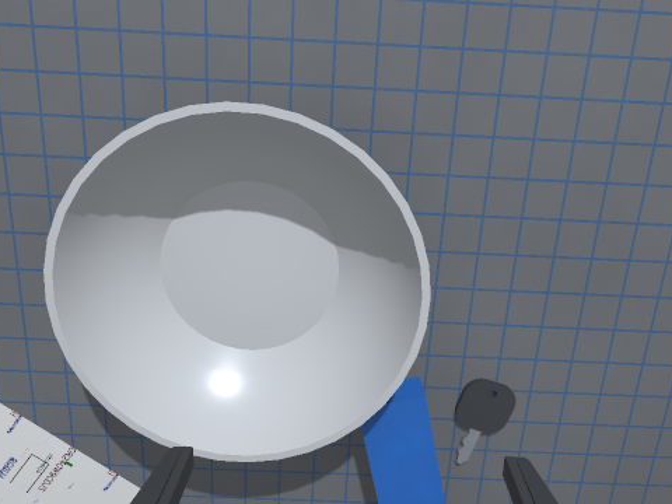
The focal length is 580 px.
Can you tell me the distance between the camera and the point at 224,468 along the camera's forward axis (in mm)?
268

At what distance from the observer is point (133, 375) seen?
0.740ft

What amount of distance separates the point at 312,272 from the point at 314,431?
0.205 ft

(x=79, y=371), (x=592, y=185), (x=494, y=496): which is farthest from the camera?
(x=494, y=496)

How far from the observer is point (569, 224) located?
0.773 ft

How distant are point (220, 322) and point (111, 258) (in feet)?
0.168

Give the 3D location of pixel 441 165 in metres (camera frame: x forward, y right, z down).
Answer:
(0.227, 0.041, -0.034)

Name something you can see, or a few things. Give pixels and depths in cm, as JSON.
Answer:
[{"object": "key", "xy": [482, 412], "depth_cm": 25.8}, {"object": "block", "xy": [403, 448], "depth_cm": 24.7}, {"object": "bowl", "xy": [237, 282], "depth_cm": 23.6}]

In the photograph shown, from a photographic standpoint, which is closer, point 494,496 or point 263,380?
point 263,380

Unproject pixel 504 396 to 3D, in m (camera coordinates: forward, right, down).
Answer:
(0.256, 0.074, 0.064)

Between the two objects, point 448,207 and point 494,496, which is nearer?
point 448,207

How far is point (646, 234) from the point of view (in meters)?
0.238

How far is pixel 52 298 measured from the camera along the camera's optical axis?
0.661 ft

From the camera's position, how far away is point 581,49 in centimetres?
21.5

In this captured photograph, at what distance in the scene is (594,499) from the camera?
277mm

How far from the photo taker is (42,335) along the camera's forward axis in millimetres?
246

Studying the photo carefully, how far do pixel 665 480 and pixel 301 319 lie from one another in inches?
7.49

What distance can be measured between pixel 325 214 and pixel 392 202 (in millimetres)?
39
